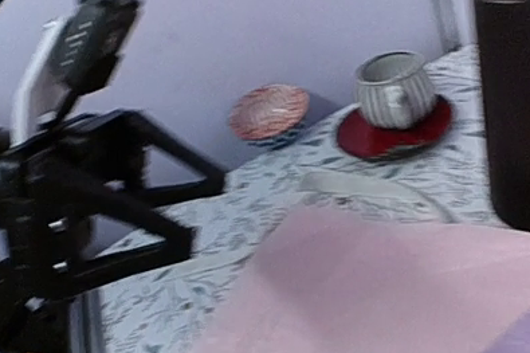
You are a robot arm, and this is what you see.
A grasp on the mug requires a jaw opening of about nine centimetres.
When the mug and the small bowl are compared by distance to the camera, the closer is the mug.
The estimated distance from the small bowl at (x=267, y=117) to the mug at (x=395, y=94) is twenty-one centimetres.
